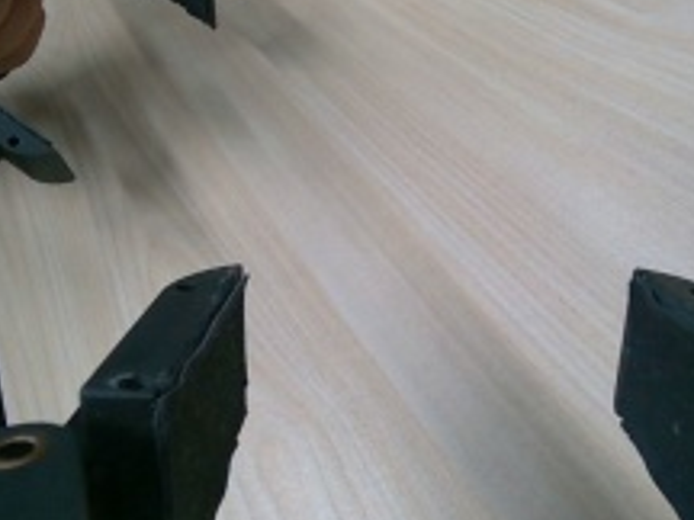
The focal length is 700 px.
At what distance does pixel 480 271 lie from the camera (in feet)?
0.582

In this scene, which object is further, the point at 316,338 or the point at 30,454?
the point at 316,338

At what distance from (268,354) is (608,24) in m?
0.139

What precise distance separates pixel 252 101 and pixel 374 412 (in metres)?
0.145

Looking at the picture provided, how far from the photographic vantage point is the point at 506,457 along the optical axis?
14.8cm

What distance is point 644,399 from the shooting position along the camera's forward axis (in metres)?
0.092

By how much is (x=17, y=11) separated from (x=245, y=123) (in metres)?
0.103

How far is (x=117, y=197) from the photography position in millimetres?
271

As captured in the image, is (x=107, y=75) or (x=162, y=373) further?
(x=107, y=75)

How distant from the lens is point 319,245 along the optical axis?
8.17 inches

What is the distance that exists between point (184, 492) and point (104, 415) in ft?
0.042

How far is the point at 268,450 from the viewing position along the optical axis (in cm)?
17.6

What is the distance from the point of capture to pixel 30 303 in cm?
25.8

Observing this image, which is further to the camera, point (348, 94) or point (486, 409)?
point (348, 94)

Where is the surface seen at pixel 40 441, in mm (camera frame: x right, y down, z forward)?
(-29, 17, 67)

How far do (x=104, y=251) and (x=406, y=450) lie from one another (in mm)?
147

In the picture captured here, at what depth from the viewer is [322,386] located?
179 millimetres

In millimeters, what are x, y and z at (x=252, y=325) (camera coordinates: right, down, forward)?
(-27, 19, 203)

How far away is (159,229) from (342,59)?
90mm

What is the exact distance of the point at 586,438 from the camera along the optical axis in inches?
5.61

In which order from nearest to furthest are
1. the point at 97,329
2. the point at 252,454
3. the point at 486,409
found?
the point at 486,409 → the point at 252,454 → the point at 97,329

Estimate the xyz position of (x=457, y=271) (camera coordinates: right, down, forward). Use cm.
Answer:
(2.9, 0.3, 18.0)

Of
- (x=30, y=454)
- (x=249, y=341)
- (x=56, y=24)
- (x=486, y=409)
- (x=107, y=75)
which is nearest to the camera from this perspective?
(x=30, y=454)
